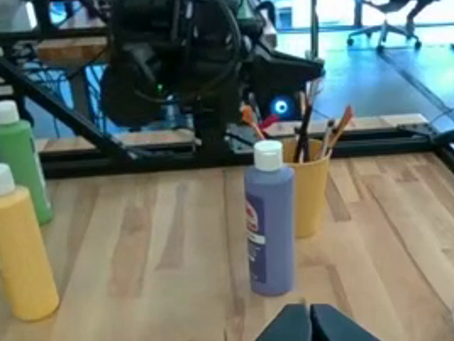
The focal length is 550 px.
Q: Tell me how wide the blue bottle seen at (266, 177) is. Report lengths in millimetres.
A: Width-wise, the blue bottle seen at (266, 177) comes in at 46 mm.
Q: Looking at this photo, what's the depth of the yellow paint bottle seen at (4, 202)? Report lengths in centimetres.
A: The range from the camera to the yellow paint bottle seen at (4, 202) is 50.2 cm.
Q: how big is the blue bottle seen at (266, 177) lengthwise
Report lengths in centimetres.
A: Physically, the blue bottle seen at (266, 177) is about 16.3 cm in length.
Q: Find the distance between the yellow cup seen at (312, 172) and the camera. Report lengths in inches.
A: The yellow cup seen at (312, 172) has a depth from the camera of 25.3 in.
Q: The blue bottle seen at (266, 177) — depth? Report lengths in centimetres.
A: The estimated depth of the blue bottle seen at (266, 177) from the camera is 52.8 cm.
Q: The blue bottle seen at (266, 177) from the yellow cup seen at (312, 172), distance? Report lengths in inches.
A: A straight line from the blue bottle seen at (266, 177) to the yellow cup seen at (312, 172) would be 5.0 in long.
